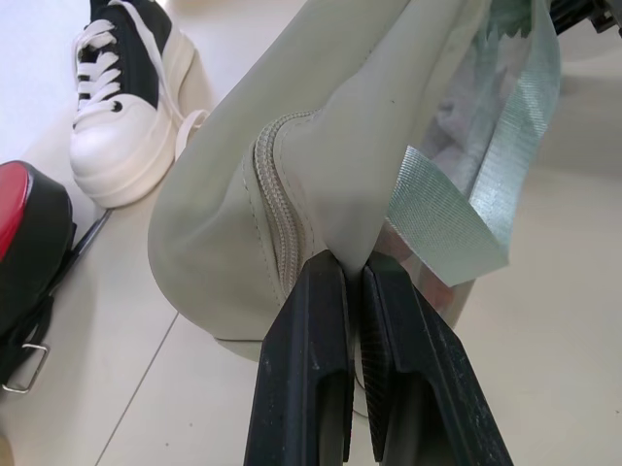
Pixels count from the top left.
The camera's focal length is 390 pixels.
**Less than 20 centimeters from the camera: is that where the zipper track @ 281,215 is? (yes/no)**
yes

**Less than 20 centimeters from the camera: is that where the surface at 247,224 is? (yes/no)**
yes

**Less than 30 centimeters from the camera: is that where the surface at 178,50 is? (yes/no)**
no

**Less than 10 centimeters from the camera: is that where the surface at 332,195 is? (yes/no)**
yes

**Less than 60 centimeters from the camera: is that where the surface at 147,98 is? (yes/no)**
yes

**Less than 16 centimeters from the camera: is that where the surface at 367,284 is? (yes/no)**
yes

